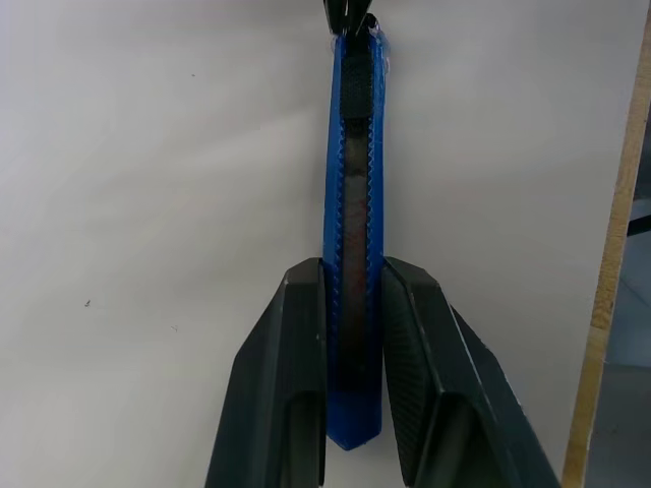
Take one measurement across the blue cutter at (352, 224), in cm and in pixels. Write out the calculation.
Real size ≈ 1.4 cm
Edge pixels: (324, 224), (383, 225)
Size in pixels = √((383 - 324)² + (225 - 224)²) = 59 px
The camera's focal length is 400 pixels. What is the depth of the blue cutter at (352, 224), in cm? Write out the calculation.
Depth = focal length · real size / size in pixels = 400 · 1.4 / 59 = 9.5 cm
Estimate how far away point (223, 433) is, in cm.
5.7
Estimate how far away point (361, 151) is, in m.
0.101
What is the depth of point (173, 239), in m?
0.113
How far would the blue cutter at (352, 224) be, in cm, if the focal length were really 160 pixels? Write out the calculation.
Depth = focal length · real size / size in pixels = 160 · 1.4 / 59 = 3.8 cm
